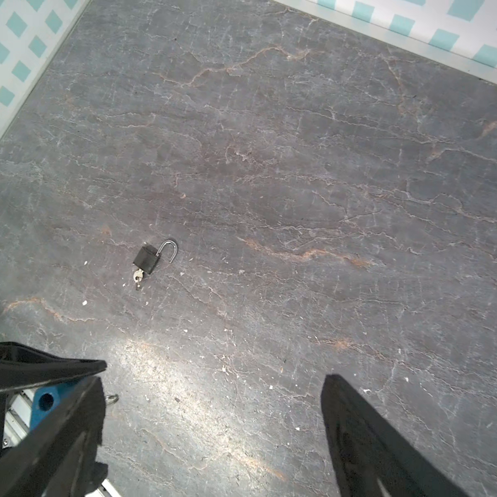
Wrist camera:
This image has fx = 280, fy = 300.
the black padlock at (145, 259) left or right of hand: left
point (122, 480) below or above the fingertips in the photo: below
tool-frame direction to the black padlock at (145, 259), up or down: down
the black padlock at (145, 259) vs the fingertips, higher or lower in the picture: higher
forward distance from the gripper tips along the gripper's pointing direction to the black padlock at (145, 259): 30.3 centimetres
